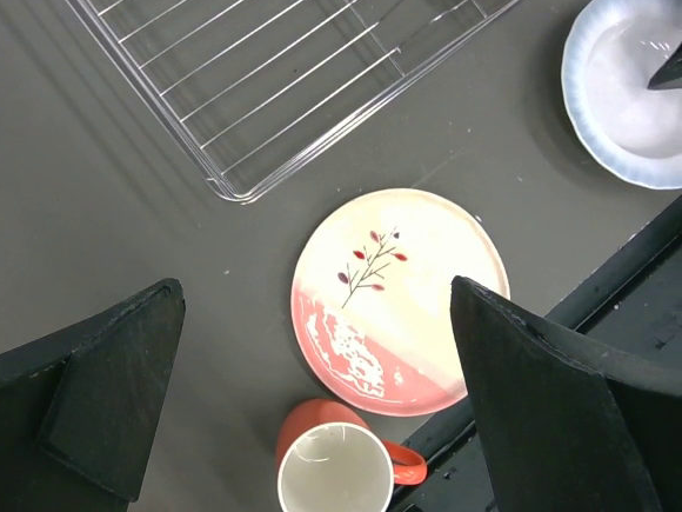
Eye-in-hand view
Operator: In the image, is the pink-and-cream twig plate at column 400, row 301 up or down from the orange mug at column 335, row 480?
Robot: up
Operator: Right or left — which way should the gripper go to line up with the pink-and-cream twig plate at column 400, row 301?
Robot: right
Operator: Does the gripper have to shift right to be in line with the orange mug at column 335, row 480, which stays put? Return a boolean.
Robot: true
